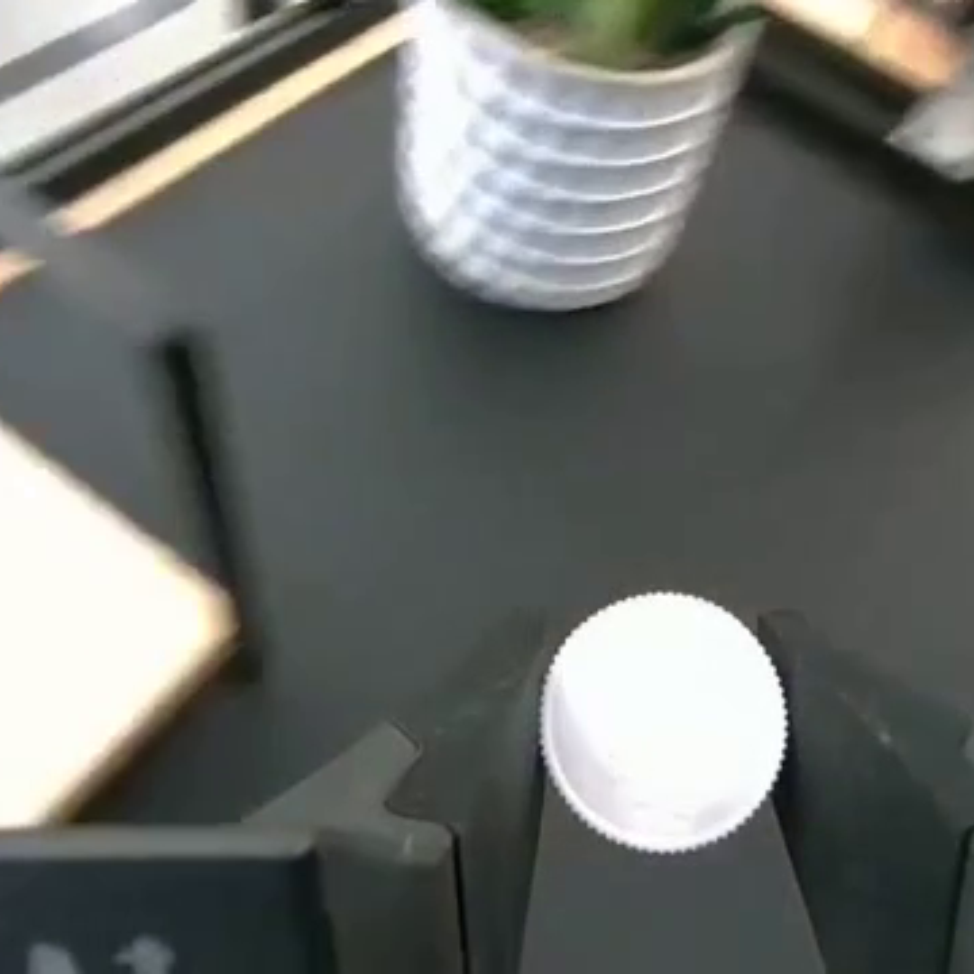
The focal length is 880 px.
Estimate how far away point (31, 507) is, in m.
0.27
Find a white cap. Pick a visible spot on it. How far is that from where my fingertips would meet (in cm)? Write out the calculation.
Where the fingertips would meet: at (654, 648), depth ~ 11.0 cm
White cap: at (664, 707), depth ~ 9.1 cm
Ahead = object depth - fingertip depth = 9.1 - 11.0 = -1.9 cm
Right of the fingertips ~ -0.1 cm
Down from the fingertips ~ 0.3 cm
Total distance = sqrt(ahead**2 + right**2 + down**2) = sqrt((-1.9)**2 + (-0.1)**2 + 0.3**2) = 1.9 cm
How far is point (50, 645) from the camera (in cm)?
24.8
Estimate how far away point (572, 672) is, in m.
0.09
